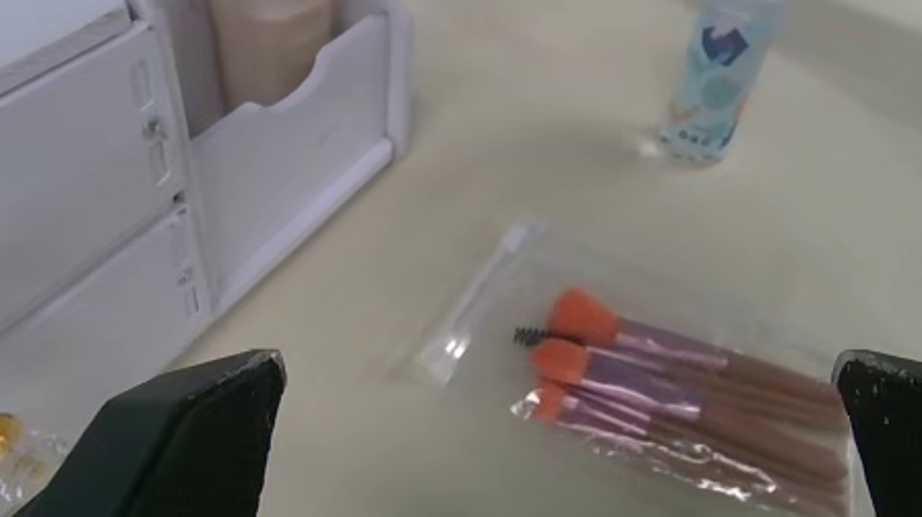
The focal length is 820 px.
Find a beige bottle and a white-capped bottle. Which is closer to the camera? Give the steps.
Beige bottle: pixel (271, 15), depth ≈ 26.9 cm
White-capped bottle: pixel (741, 15), depth ≈ 31.3 cm
Compare the depths: 26.9 < 31.3
Closer to the camera: beige bottle
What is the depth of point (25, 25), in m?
0.17
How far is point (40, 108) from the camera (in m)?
0.17
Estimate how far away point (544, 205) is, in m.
0.34
